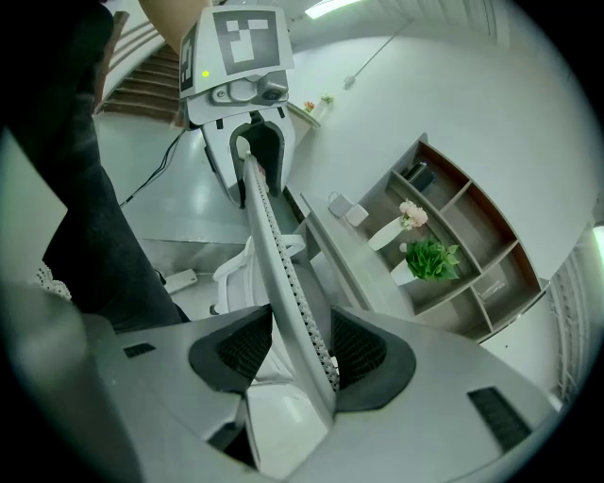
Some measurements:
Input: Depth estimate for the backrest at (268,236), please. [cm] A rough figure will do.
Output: 12 centimeters.
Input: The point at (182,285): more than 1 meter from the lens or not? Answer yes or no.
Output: No.
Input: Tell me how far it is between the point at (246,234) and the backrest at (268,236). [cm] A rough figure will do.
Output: 78 centimeters.
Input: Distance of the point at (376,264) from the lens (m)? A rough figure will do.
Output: 0.56 meters.
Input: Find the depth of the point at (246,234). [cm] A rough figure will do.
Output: 84 centimeters.
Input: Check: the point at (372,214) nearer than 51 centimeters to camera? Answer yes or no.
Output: No.
